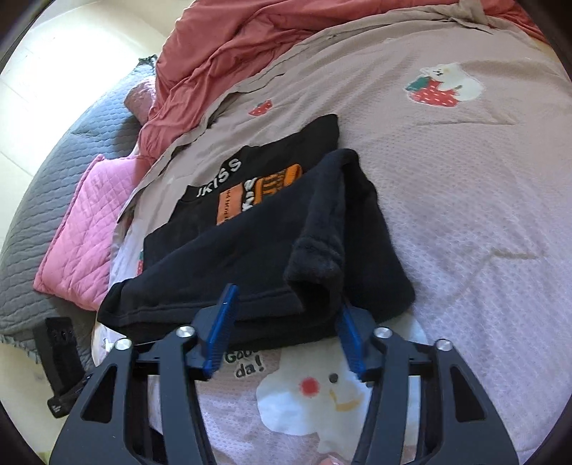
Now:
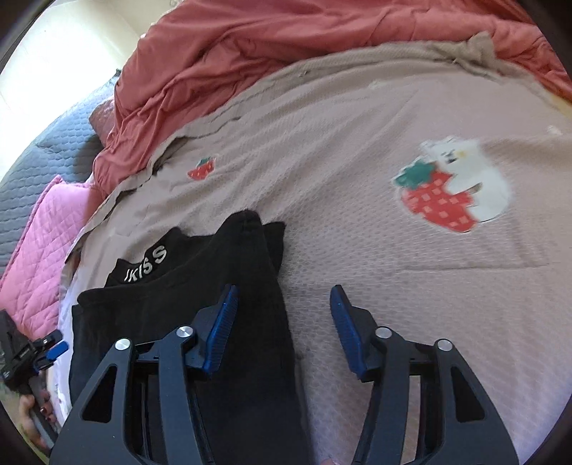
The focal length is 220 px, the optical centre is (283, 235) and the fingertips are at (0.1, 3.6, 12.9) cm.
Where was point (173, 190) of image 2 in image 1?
[236, 127]
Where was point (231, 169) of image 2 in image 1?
[288, 102]
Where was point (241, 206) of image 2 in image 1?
[301, 121]
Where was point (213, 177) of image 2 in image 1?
[273, 110]
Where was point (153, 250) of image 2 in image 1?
[228, 162]
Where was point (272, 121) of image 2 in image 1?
[312, 71]
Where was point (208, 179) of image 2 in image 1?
[269, 112]
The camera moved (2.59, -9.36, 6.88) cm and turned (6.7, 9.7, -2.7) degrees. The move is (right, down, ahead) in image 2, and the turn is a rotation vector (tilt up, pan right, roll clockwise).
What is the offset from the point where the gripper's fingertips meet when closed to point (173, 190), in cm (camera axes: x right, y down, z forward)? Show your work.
In image 1: (236, 127)
Lens distortion: too large to triangulate
Depth by eye ≈ 30.3 cm
Right of the camera ≈ -17.1 cm
Down from the camera ≈ -7.0 cm
From the fingertips = (right, down, depth) - fingertips = (-17.1, -7.0, 30.3) - (0.1, 3.6, 12.9) = (-17.2, -10.6, 17.4) cm
Between the fingers? no
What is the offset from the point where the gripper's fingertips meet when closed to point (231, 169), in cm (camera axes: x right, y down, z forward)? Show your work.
In image 1: (288, 102)
Lens distortion: too large to triangulate
Depth by eye ≈ 25.2 cm
Right of the camera ≈ -6.3 cm
Down from the camera ≈ -8.1 cm
From the fingertips = (right, down, depth) - fingertips = (-6.3, -8.1, 25.2) - (0.1, 3.6, 12.9) = (-6.4, -11.7, 12.3) cm
Between the fingers? no
